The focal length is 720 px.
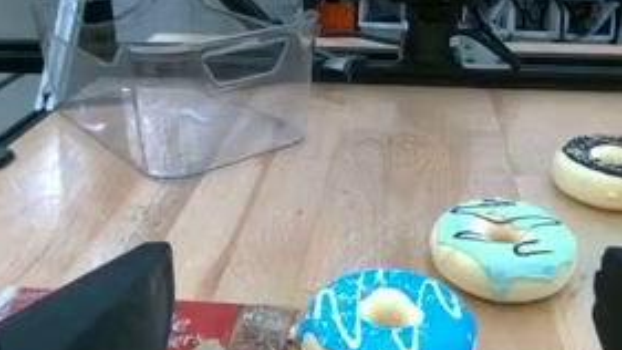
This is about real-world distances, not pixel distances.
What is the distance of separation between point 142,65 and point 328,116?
0.188 m

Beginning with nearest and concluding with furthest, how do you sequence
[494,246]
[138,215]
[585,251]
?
[494,246], [585,251], [138,215]

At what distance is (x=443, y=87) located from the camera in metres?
0.735

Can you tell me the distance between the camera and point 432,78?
2.407ft

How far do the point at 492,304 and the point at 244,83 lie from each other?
269 millimetres

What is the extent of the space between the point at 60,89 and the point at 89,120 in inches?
2.54

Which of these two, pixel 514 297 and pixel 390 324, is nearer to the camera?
pixel 390 324

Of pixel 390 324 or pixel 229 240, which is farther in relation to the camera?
pixel 229 240

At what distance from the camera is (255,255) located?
0.444 meters

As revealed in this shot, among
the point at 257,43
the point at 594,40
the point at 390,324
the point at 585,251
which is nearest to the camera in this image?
the point at 390,324

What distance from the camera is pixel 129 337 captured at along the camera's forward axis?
0.290 ft

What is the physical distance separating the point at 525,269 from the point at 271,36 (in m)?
0.277

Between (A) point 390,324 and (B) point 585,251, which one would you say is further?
(B) point 585,251

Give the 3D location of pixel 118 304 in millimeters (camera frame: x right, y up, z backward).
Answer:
(-23, -15, -84)

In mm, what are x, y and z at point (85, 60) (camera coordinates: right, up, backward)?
(-221, 112, -691)

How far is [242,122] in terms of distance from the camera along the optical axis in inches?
22.46

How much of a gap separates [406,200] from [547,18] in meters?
1.939

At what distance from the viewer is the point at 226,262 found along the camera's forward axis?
1.431 ft

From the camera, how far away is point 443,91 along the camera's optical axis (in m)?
0.720

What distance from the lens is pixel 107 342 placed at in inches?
3.21

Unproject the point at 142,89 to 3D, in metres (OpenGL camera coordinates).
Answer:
(-0.132, 0.067, -0.556)

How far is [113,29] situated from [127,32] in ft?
0.057

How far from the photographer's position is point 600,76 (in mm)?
714
